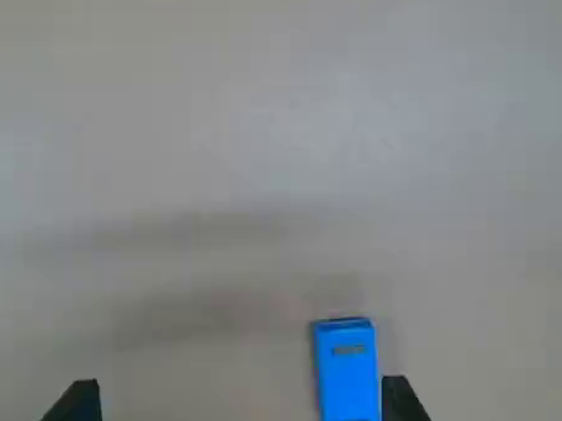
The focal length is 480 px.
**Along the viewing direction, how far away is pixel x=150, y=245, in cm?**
It's 46.1 centimeters away.

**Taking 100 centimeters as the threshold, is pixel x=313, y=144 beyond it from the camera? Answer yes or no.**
No

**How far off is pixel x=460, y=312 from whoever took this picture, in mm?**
462 millimeters, roughly.

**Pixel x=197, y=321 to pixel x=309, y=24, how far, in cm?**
My estimate is 30.4 centimeters.

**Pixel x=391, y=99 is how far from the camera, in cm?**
Its depth is about 44.8 centimeters.

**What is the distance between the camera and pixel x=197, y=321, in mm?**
Depth: 466 millimeters.

